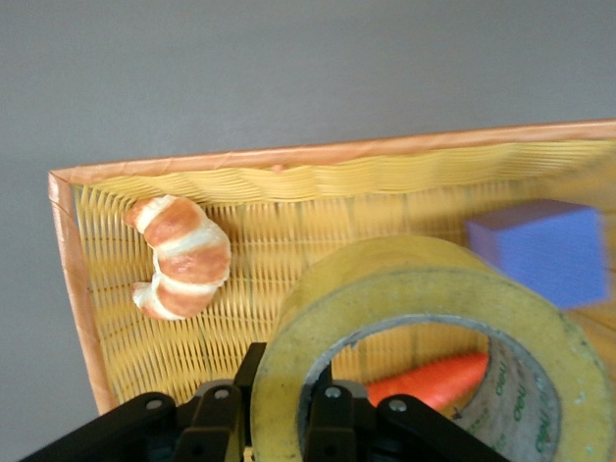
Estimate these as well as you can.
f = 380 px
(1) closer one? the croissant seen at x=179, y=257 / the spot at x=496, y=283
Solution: spot at x=496, y=283
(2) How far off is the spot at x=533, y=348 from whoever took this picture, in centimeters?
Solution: 11.4
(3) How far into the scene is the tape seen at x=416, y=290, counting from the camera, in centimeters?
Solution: 11.4
